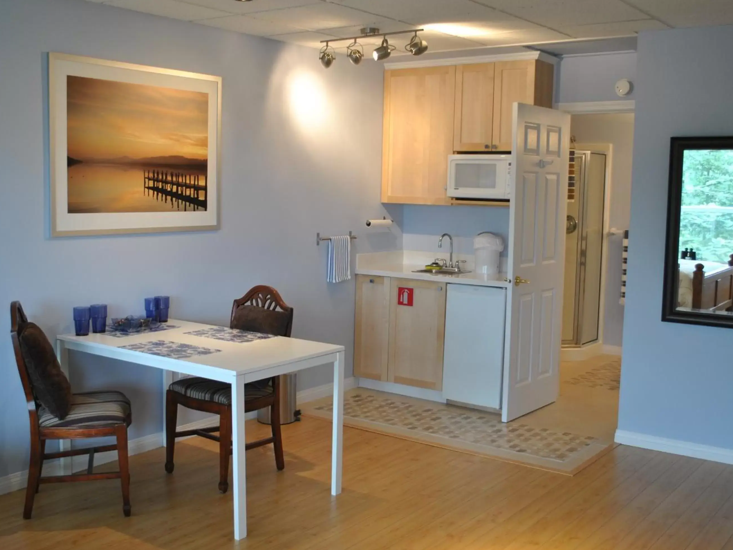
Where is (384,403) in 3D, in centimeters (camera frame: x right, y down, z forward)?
(12, 90, 561)

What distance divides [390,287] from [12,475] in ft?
9.28

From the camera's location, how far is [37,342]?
339 centimetres

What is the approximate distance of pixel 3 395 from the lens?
12.6 feet

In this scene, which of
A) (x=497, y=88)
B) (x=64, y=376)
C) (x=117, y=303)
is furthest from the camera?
(x=497, y=88)

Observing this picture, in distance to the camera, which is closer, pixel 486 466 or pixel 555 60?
pixel 486 466

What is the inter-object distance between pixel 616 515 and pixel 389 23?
2.81 meters

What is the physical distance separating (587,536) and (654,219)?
6.51ft

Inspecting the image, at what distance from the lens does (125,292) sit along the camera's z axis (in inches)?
170

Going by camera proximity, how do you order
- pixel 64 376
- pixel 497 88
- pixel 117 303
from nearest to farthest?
pixel 64 376 < pixel 117 303 < pixel 497 88

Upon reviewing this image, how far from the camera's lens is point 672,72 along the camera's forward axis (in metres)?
4.54

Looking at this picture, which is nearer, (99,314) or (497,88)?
(99,314)

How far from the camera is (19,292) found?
3.85 m

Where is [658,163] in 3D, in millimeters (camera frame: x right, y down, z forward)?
(1674, -639, 4627)

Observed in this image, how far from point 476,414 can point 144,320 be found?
235 centimetres

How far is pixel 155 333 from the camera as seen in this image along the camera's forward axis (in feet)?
13.4

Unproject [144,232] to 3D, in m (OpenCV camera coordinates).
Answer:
(-1.21, -0.23, 4.40)

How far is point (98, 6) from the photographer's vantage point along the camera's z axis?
406cm

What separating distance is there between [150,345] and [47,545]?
0.97 meters

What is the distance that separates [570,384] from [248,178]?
3054 millimetres

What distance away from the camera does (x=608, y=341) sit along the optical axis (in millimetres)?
7549

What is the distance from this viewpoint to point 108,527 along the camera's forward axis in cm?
349

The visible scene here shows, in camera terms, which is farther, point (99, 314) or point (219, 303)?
point (219, 303)
